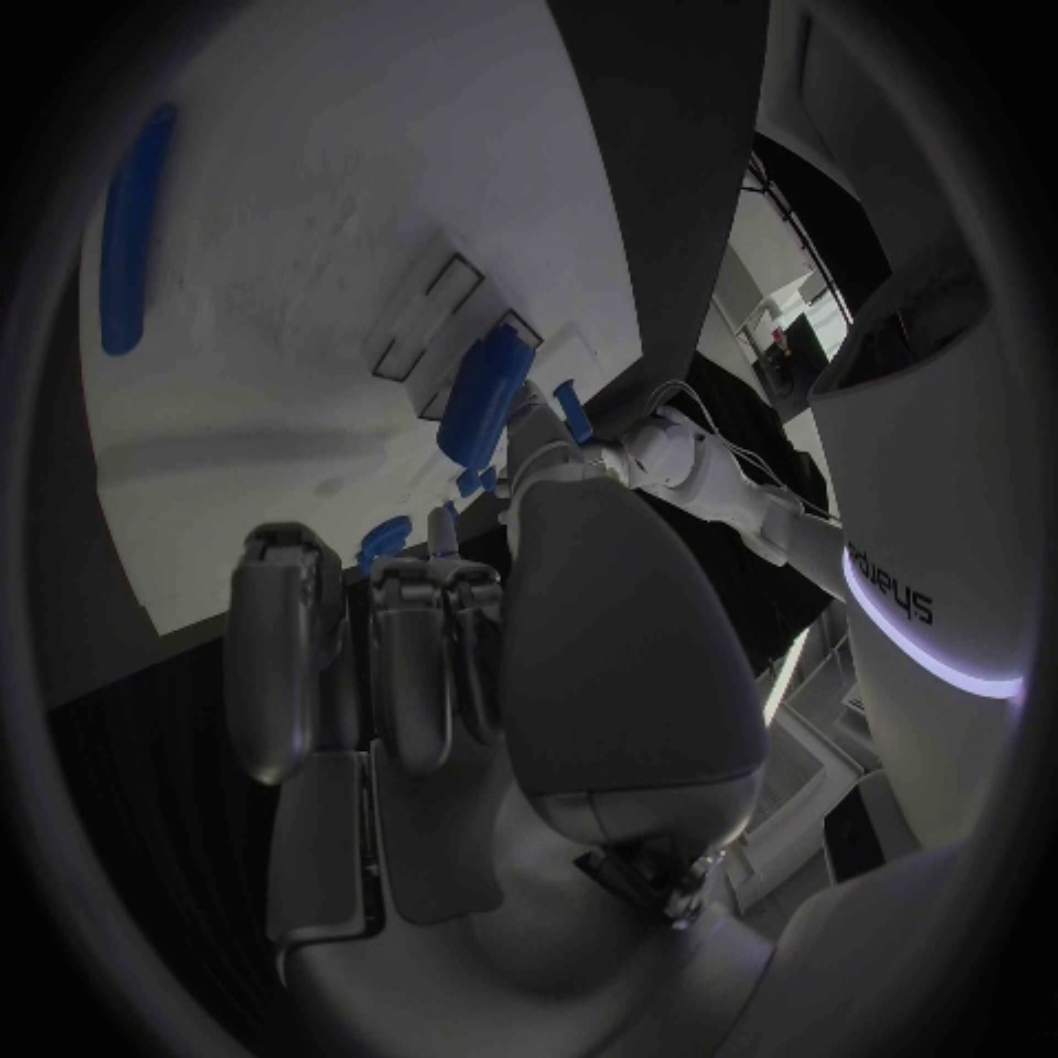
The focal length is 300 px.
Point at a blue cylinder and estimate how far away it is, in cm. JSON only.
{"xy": [497, 364], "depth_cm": 12.7}
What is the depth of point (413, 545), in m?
0.434
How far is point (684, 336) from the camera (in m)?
0.329
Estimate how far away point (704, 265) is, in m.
0.198
